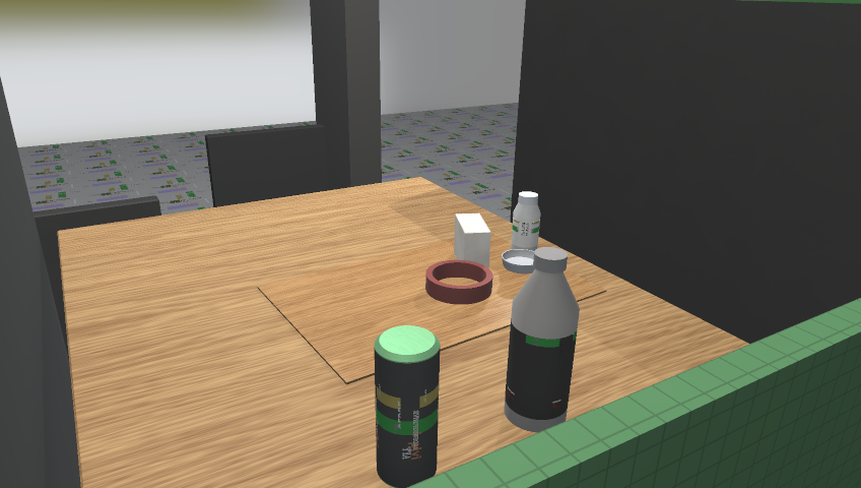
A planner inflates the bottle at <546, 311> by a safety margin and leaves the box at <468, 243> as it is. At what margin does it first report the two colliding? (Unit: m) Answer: ~0.293 m
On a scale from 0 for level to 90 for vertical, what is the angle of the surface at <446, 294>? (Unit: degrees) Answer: ~90 deg
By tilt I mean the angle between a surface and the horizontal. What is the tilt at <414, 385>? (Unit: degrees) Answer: ~90 deg
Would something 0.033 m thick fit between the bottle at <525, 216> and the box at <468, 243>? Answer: yes
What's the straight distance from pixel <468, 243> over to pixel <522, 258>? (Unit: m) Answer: ~0.111 m
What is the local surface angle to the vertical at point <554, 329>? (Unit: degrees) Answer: ~0 deg
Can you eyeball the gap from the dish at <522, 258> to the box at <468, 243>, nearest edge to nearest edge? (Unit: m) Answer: ~0.024 m
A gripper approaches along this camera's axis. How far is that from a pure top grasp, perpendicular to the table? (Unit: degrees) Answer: ~68 deg
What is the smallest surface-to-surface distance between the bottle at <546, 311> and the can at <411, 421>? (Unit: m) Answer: ~0.095 m
